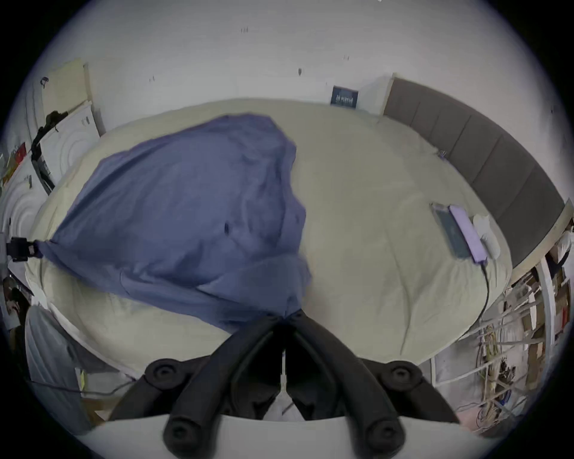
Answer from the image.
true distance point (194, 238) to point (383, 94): 53 in
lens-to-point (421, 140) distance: 20 in
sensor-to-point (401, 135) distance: 21 in
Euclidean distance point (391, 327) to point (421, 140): 31 in
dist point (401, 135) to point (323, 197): 23 in
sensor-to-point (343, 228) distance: 9 in
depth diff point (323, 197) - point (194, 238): 3 in
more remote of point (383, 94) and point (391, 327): Point (383, 94)
